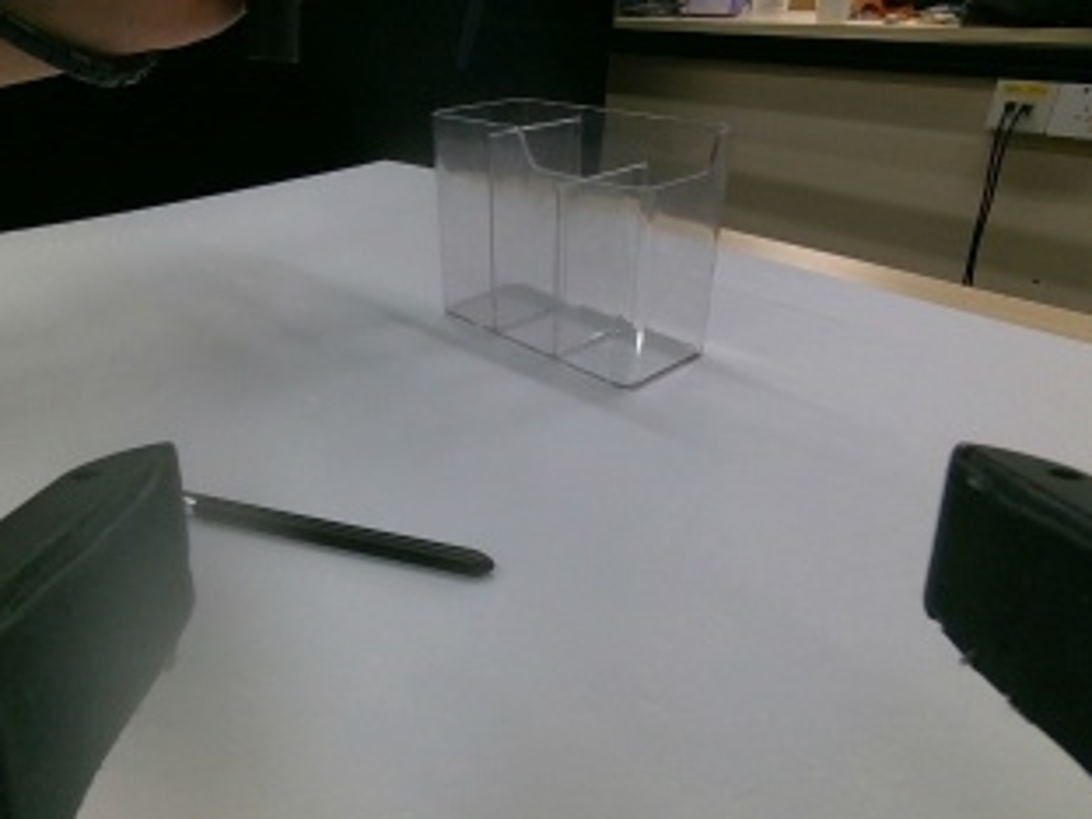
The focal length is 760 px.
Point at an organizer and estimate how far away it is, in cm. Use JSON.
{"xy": [582, 187], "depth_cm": 30.0}
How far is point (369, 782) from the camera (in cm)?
17.1
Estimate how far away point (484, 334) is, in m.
0.380
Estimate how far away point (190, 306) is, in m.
0.424
